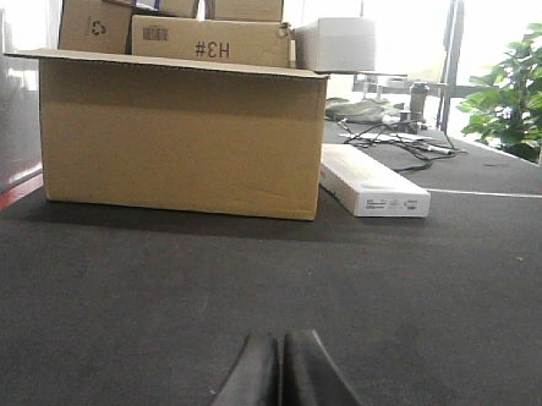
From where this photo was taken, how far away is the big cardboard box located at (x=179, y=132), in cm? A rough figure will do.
96
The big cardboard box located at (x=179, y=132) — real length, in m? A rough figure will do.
0.44
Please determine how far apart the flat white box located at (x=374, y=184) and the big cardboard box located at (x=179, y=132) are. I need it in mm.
378
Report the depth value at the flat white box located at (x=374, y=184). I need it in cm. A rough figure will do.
112
